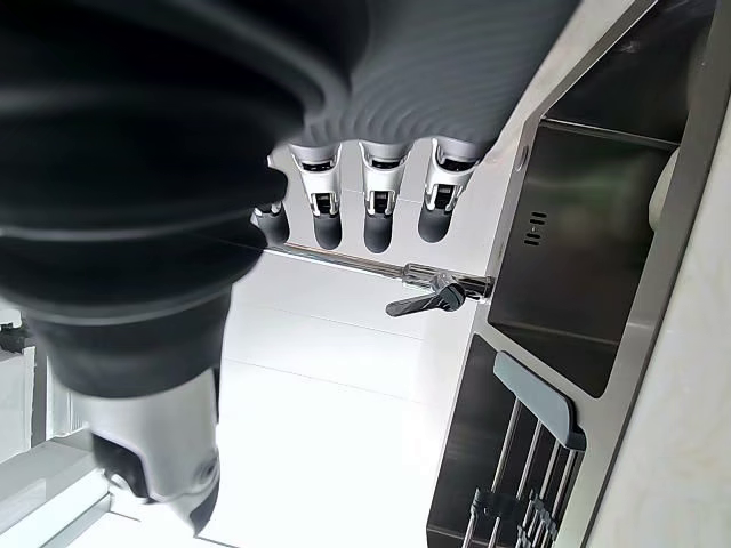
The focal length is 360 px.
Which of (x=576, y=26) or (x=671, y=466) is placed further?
(x=576, y=26)

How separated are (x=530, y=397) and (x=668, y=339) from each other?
0.165 metres

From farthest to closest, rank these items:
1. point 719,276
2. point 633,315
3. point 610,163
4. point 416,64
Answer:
point 610,163, point 633,315, point 719,276, point 416,64

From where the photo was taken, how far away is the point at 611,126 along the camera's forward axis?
1.485ft

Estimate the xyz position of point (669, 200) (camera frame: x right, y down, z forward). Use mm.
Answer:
(204, -59, 228)

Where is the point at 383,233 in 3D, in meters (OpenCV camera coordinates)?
(0.018, -0.030, 0.184)

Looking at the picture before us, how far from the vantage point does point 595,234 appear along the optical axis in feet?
1.607

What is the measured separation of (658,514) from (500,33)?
0.243m

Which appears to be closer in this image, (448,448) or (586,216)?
(586,216)

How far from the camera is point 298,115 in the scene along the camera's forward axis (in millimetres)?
61

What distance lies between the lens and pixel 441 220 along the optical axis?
170 mm

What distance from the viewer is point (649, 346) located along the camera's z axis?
222mm

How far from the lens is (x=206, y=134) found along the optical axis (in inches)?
1.99

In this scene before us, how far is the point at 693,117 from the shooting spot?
21.8cm

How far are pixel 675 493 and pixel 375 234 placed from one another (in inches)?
7.82

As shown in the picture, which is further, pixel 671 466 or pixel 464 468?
pixel 464 468

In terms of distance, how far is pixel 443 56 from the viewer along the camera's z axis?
6.3cm

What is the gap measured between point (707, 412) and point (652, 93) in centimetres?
37.2

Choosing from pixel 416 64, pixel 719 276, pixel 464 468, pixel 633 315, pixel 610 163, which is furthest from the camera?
pixel 464 468

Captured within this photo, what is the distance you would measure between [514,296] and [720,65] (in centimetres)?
34.3

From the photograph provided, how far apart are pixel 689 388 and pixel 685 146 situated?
148mm

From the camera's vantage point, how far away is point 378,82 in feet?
0.221

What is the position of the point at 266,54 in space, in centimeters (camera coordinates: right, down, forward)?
(-1.1, -3.2, 4.9)
